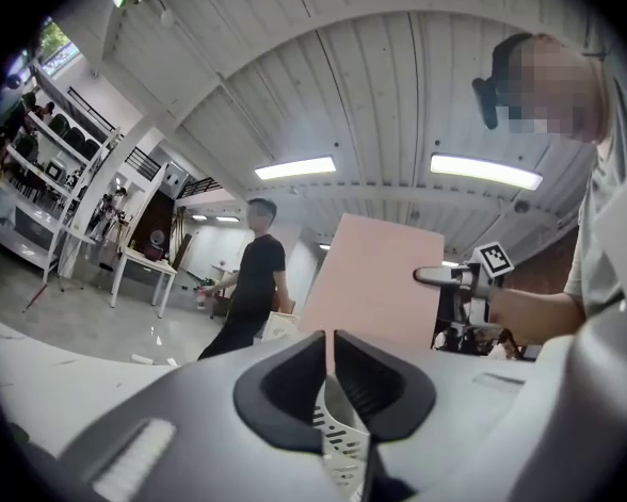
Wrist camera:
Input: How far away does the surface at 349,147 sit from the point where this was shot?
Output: Approx. 181.8 centimeters
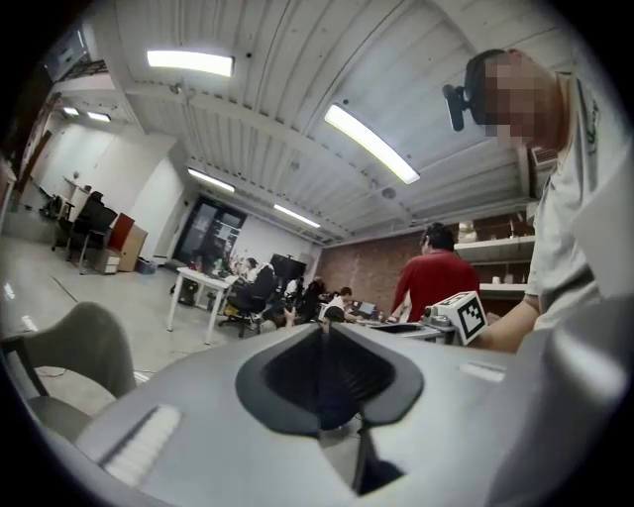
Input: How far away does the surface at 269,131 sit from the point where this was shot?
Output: Approx. 161.4 centimeters
